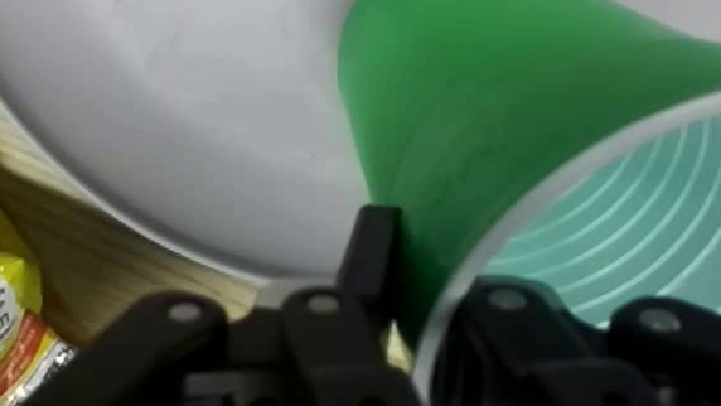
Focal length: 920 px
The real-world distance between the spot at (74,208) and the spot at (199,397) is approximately 0.18 m.
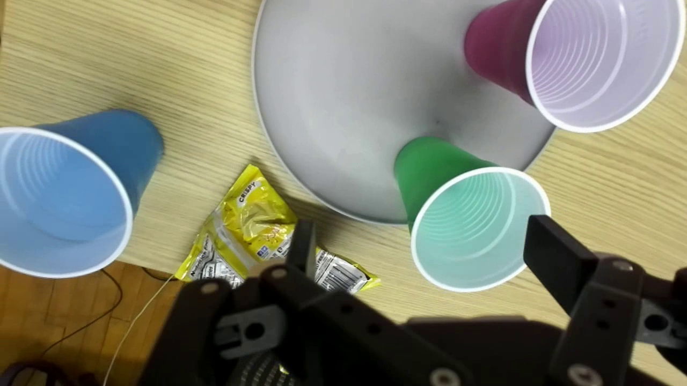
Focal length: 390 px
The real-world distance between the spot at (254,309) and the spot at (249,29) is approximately 0.25 m.
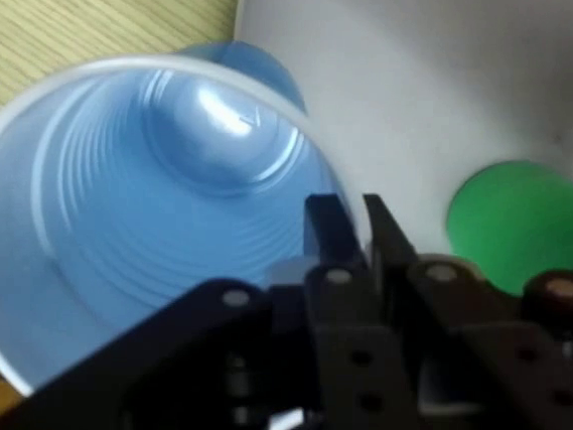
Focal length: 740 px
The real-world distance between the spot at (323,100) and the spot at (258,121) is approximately 0.07 m.
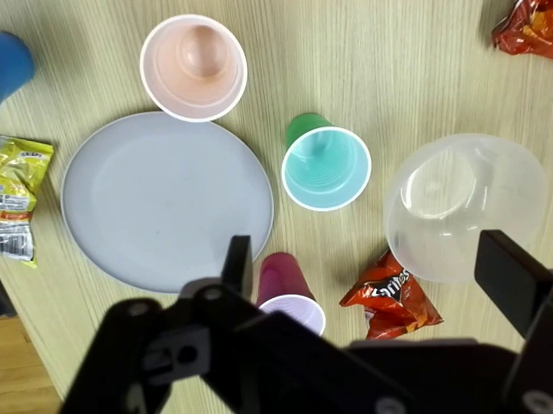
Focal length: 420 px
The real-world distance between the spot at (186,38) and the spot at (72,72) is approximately 0.13 m.
